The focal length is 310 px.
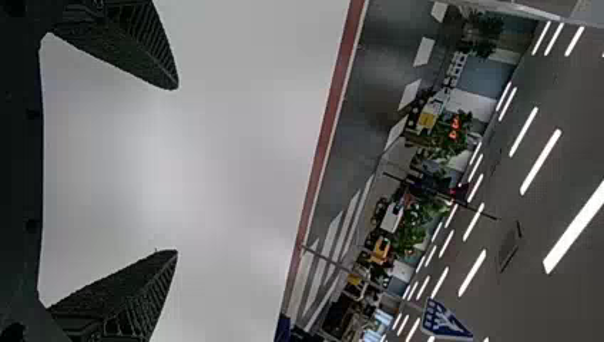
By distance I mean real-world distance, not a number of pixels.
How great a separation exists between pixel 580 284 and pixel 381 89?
10.007 feet

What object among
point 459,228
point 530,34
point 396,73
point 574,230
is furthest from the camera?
point 530,34

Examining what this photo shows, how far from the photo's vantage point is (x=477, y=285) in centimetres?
554.5

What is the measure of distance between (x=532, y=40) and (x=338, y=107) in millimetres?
10078

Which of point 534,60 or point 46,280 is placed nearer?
point 46,280

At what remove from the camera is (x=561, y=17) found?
1.16 m

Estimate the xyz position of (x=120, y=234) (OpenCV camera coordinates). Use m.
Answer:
(-0.162, 0.058, 0.272)

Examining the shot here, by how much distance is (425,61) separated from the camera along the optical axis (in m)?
6.77

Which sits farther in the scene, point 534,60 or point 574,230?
point 534,60

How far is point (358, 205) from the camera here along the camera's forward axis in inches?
233.12

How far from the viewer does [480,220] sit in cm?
712.2

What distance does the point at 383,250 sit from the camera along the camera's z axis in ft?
27.45

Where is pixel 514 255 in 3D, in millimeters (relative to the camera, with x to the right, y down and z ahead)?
(3202, 1298, 4600)

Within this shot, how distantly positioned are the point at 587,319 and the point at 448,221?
7.52 metres

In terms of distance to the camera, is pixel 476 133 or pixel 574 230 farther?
pixel 476 133

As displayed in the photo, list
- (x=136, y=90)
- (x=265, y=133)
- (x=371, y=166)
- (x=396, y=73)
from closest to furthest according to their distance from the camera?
1. (x=136, y=90)
2. (x=265, y=133)
3. (x=396, y=73)
4. (x=371, y=166)

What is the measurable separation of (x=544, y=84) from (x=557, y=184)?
4.10 meters

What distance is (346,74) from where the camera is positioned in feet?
9.74

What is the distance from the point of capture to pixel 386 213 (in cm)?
776.7

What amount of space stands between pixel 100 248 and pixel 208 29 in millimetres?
211

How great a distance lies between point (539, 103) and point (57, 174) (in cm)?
874.9

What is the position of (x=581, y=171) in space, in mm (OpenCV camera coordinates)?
(3487, 26, 3808)

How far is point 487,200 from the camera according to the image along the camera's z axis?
723.6 cm
